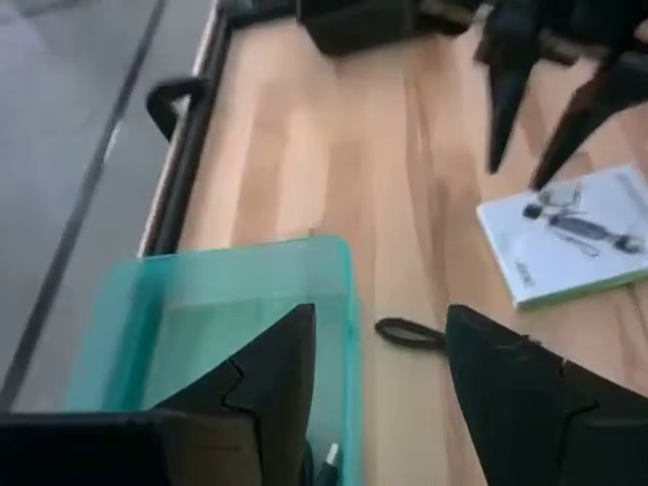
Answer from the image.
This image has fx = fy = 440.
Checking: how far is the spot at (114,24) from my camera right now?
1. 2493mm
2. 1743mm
1
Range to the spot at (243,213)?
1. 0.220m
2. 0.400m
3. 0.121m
2
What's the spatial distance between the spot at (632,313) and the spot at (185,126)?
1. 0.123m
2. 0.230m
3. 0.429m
3
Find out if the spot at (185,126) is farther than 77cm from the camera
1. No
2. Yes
1
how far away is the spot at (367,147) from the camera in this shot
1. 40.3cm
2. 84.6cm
1
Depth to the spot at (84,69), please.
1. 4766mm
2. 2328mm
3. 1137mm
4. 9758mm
2
